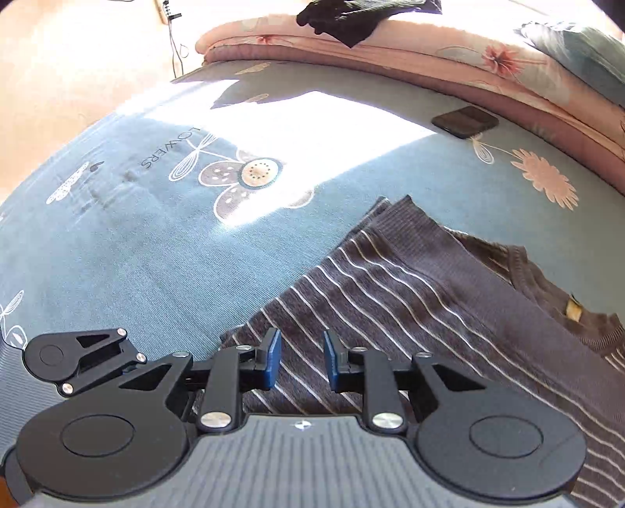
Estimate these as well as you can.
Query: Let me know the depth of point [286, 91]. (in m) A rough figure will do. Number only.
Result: 0.54
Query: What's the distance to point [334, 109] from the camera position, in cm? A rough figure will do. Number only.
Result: 47
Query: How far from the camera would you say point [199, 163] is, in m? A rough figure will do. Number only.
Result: 0.40
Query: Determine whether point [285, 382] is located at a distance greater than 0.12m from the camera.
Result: yes
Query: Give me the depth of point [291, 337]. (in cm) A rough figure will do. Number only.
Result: 21
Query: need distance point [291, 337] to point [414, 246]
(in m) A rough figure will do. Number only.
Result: 0.14
